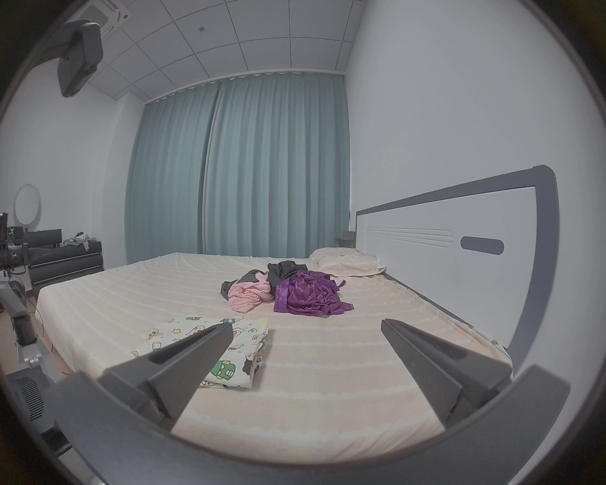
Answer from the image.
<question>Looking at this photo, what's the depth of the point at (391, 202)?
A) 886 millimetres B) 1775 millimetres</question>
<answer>A</answer>
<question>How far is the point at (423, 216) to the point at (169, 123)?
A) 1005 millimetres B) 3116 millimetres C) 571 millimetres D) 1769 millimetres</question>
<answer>B</answer>
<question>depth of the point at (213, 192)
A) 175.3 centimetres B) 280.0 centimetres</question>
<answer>A</answer>
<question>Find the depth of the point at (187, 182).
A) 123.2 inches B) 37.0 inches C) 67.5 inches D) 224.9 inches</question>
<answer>C</answer>
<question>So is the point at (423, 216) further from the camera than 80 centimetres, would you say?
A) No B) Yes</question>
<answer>A</answer>
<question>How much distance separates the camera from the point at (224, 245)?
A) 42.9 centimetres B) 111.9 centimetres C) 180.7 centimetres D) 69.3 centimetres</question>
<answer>C</answer>
